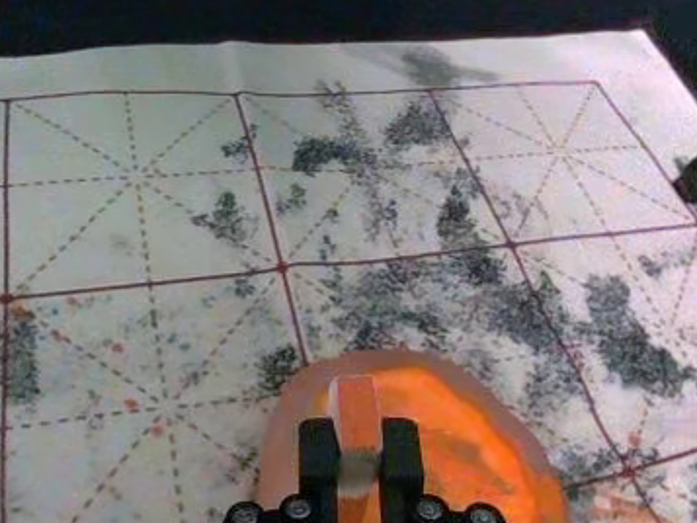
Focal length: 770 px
Input: Out of point x=57, y=151 and point x=270, y=4, which is closer in?
Output: For point x=57, y=151 versus point x=270, y=4, closer to the camera is point x=57, y=151.
Input: Estimate depth: point x=342, y=268.
Output: The distance from the camera to point x=342, y=268 is 0.299 m.
Input: Depth comparison between point x=73, y=127 and point x=348, y=473: which is farther?
Output: Of point x=73, y=127 and point x=348, y=473, the camera is farther from point x=73, y=127.
Input: How much further away from here is point x=539, y=90 than point x=18, y=219?
Output: The distance from the camera to point x=539, y=90 minus the distance to point x=18, y=219 comes out to 0.110 m.
Input: How far is point x=342, y=268 to point x=539, y=90?
Output: Between point x=342, y=268 and point x=539, y=90, the distance is 0.166 m.
Input: Next, the distance between point x=18, y=219 and point x=73, y=127.
Output: Going straight from point x=18, y=219 to point x=73, y=127 covers 0.052 m.
